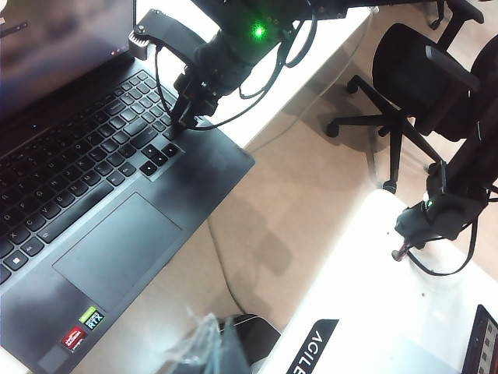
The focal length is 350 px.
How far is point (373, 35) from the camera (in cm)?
224.4
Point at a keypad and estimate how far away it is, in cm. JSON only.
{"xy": [156, 132], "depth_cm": 48.5}
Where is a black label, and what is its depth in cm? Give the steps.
Location: (311, 351)
Opposite edges: (304, 342), (322, 352)
Span in the image = sqrt((322 - 304)**2 + (352 - 342)**2) = 21 px
Actual span ~ 2.7 cm
Distance = focal length * actual span / span in the image = 350 * 2.7 / 21 = 45.0 cm
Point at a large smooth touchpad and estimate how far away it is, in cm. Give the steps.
Location: (117, 242)
Opposite edges: (83, 292), (156, 210)
Span in the image = sqrt((156 - 83)**2 + (292 - 210)**2) = 110 px
Actual span ~ 11.8 cm
Distance = focal length * actual span / span in the image = 350 * 11.8 / 110 = 37.5 cm
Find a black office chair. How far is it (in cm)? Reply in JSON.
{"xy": [424, 86], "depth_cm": 145.1}
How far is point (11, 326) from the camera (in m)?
0.327
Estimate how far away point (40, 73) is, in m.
0.399
